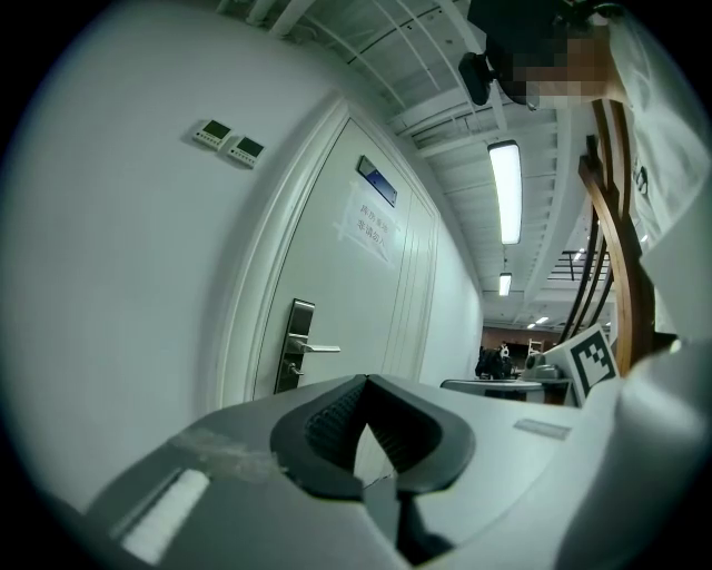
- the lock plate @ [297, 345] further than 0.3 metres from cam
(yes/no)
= Yes
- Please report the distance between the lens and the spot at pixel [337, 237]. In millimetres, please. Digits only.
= 581
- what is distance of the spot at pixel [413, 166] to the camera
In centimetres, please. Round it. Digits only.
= 100
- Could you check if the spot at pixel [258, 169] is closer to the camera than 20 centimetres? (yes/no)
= No
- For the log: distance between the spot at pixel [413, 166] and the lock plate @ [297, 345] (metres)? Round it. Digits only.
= 1.28
